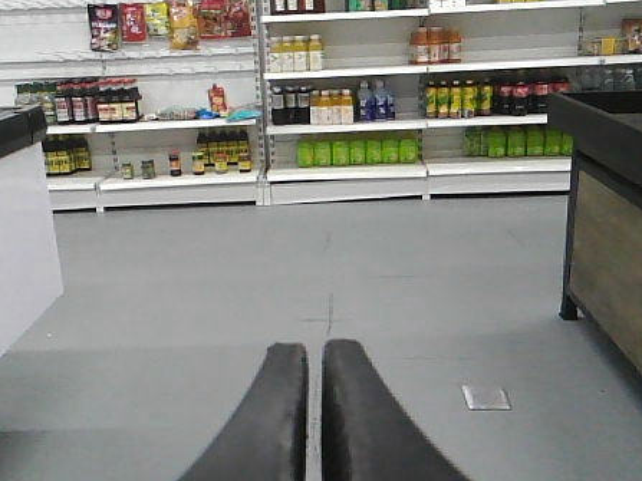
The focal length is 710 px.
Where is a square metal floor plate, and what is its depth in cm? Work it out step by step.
Position in the image: (480, 397)
Edge pixels: (466, 397), (509, 397)
Span in pixels = 509 − 466 = 43 px
Real span ≈ 11.4 cm
Distance from the camera = focal length × real span / span in pixels = 710 × 11.4 / 43 = 188.2 cm
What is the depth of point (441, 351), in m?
2.195
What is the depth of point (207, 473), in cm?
7.9
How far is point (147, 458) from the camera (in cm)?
172.7
